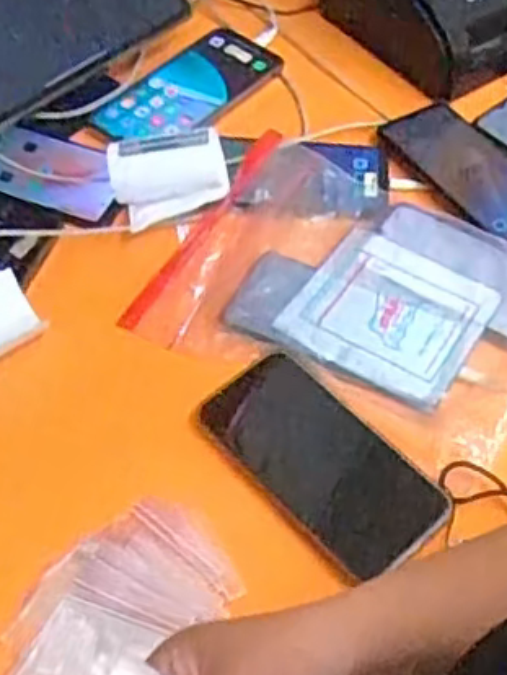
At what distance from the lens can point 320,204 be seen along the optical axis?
72.7cm

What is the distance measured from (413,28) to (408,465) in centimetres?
43.1

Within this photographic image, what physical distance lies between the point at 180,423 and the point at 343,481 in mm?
134

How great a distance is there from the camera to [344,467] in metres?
0.598

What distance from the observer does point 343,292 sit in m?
0.681

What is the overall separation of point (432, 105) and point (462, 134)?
43 mm

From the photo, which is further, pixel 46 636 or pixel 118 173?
pixel 118 173

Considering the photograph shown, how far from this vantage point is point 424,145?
764 millimetres

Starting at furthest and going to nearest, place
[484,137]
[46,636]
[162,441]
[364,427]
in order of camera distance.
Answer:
[484,137]
[162,441]
[364,427]
[46,636]

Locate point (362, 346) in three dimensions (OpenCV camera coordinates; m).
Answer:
(0.076, 0.006, 0.653)

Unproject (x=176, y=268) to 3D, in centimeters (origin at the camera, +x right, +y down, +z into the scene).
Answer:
(-5.4, -5.1, 69.5)

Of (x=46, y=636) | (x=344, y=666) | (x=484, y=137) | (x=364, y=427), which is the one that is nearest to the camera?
(x=344, y=666)

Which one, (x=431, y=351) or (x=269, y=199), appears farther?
(x=269, y=199)

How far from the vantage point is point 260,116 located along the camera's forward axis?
0.794 metres

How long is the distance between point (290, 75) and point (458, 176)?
19.4 centimetres

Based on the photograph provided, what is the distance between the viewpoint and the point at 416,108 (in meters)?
0.797

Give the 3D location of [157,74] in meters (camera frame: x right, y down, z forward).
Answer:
(-0.083, -0.230, 0.832)

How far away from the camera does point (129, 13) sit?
0.818 meters

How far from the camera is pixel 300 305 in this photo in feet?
2.203

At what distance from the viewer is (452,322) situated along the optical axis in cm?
65.6

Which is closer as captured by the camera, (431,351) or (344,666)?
(344,666)

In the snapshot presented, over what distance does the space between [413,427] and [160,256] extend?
0.238 meters

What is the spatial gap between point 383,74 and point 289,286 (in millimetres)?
275
